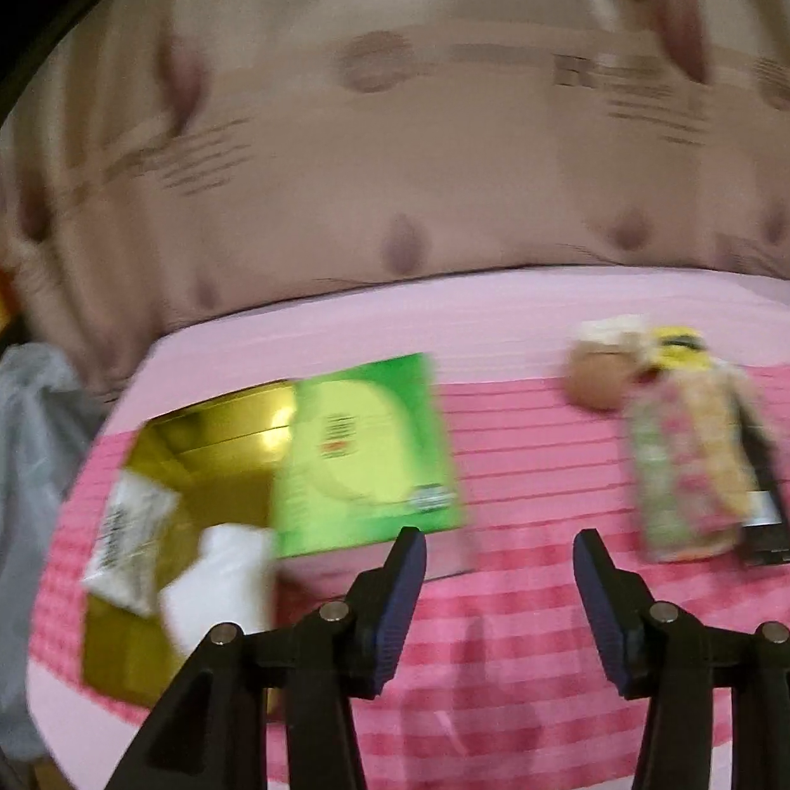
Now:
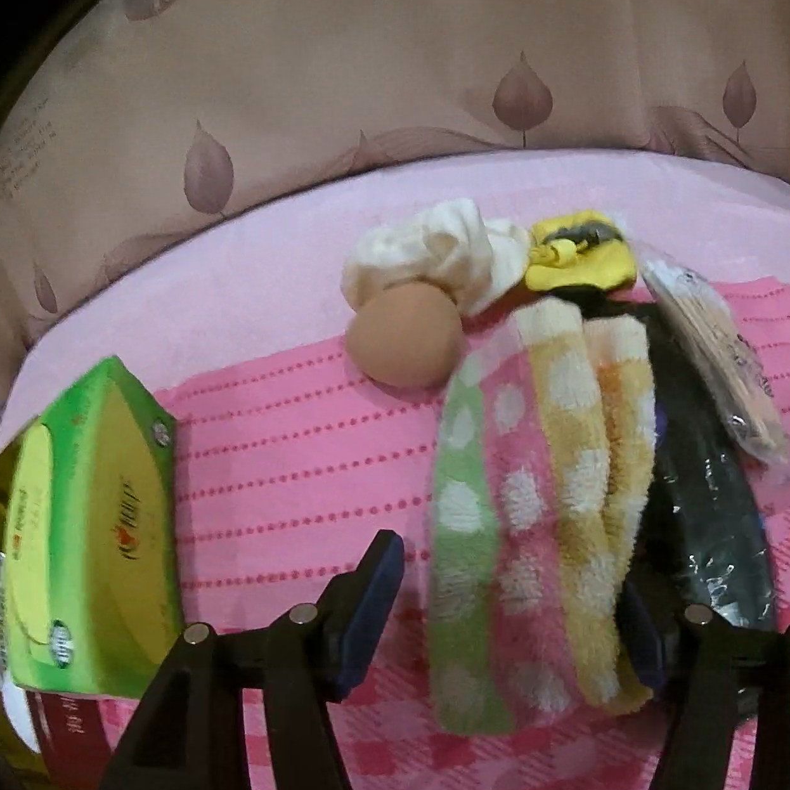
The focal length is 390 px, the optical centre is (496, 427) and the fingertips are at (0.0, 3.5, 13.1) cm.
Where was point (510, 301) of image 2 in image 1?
[653, 371]
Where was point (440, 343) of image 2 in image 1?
[619, 388]
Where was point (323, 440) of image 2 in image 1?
[554, 431]
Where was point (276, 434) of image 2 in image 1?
[520, 425]
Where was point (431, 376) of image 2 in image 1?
[614, 403]
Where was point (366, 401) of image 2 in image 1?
[576, 414]
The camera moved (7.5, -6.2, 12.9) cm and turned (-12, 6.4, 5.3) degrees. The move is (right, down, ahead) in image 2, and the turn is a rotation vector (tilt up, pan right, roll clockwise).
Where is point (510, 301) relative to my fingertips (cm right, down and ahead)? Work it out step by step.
Match in image 1: (653, 371)
Lens distortion: too large to triangulate
Estimated depth ≈ 16.2 cm
Right of the camera ≈ 0.6 cm
Down from the camera ≈ -5.4 cm
From the fingertips = (right, down, depth) − fingertips = (0.6, -5.4, 16.2) − (0.0, 3.5, 13.1) = (0.6, -8.9, 3.1) cm
Between the fingers? no
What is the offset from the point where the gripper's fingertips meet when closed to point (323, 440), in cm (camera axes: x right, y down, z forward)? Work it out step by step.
Match in image 1: (554, 431)
Lens distortion: small
Without the rotation = (554, 431) rotated by (12, -6.4, -5.3) degrees = (507, 345)
Shift in x = 507 − 323 = 184 px
Pixels from centre = 507 − 496 = 11 px
Depth = (focal length × move right − pixels from centre × move ahead) / shift = (390 × 7.5 − 11 × 12.9) / 184 = (2925 − 141.9) / 184 = 2783.1 / 184 = 15.1 cm
Right of the camera ≈ -7.2 cm
Down from the camera ≈ 0.6 cm
From the fingertips = (right, down, depth) − fingertips = (-7.2, 0.6, 15.1) − (0.0, 3.5, 13.1) = (-7.2, -2.9, 2.0) cm
Between the fingers? no
